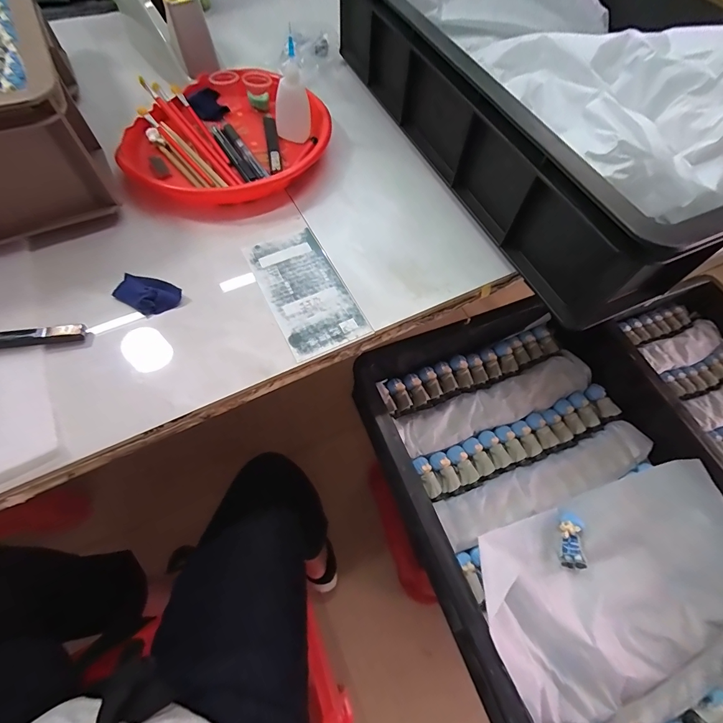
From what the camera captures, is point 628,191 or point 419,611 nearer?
point 628,191

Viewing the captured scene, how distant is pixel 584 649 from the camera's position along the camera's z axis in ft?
1.285

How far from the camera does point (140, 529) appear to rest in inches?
34.78

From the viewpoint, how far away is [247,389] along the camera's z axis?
1.057 feet

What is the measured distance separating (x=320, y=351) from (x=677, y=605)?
1.708 ft

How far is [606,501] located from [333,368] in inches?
26.16

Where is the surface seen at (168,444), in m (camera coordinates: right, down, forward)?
(-0.479, 0.206, 0.890)

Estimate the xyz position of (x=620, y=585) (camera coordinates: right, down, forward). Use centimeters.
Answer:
(31.4, 27.1, 43.5)

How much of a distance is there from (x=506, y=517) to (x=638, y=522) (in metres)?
0.174

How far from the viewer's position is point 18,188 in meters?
0.335

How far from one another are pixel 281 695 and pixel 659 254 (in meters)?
0.521

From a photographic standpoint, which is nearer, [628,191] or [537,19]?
[628,191]

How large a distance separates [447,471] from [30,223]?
554 mm

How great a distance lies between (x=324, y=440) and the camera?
102.0 centimetres

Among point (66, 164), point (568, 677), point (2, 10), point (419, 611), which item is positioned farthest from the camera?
point (419, 611)

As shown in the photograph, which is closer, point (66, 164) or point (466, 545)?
point (66, 164)

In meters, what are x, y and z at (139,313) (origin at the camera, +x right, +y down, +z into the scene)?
(-0.213, -0.046, 0.344)

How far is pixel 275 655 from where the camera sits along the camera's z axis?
0.380 metres

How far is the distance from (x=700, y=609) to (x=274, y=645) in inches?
19.65

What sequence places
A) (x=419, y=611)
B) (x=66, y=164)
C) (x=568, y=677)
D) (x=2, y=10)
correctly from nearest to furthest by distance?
(x=66, y=164)
(x=568, y=677)
(x=2, y=10)
(x=419, y=611)

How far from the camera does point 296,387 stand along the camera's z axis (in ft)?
3.200

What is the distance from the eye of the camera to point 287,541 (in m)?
0.439

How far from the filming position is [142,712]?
0.989 feet
